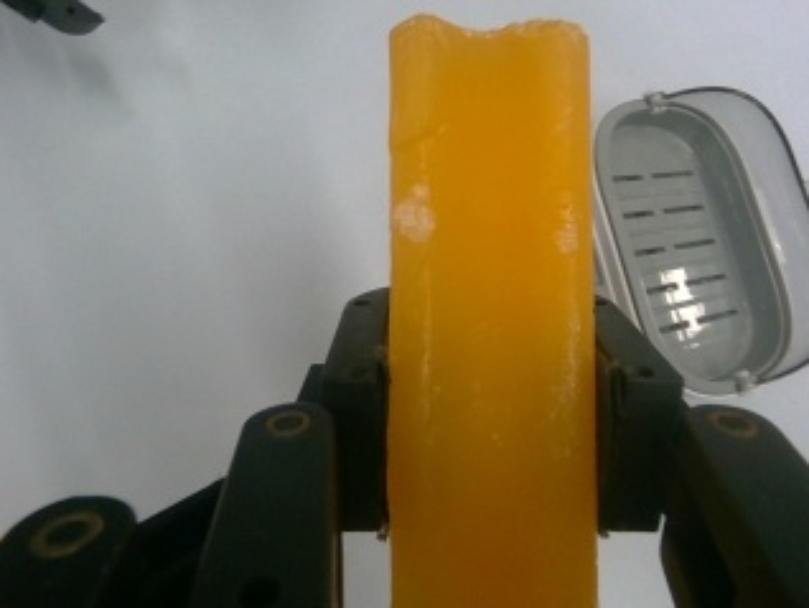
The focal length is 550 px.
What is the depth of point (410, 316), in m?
0.083
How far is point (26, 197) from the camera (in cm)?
24.0
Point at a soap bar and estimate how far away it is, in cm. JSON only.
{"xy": [492, 296], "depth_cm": 8.2}
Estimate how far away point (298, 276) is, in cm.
24.8
